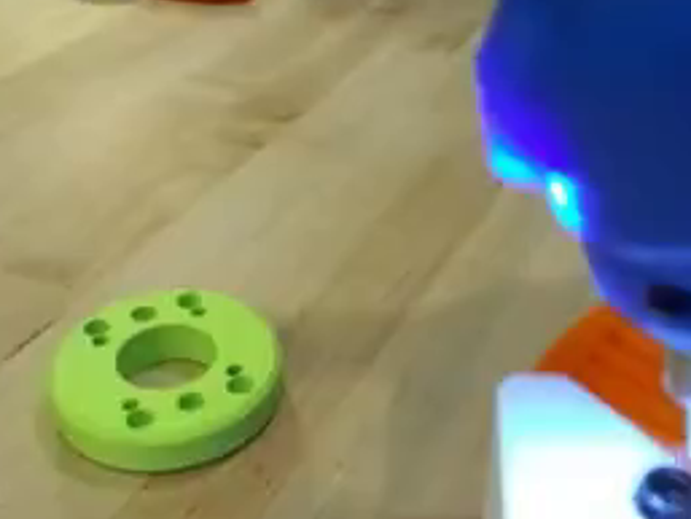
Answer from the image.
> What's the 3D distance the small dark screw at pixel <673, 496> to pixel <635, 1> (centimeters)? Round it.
Estimated: 6 cm.
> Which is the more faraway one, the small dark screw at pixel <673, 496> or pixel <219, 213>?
Looks like pixel <219, 213>.
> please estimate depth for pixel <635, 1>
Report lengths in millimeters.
Maybe 75 mm.
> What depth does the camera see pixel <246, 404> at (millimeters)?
372 mm or so.
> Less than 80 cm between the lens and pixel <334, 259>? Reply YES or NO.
YES
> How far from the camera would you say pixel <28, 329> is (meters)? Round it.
The camera is 0.44 m from pixel <28, 329>.
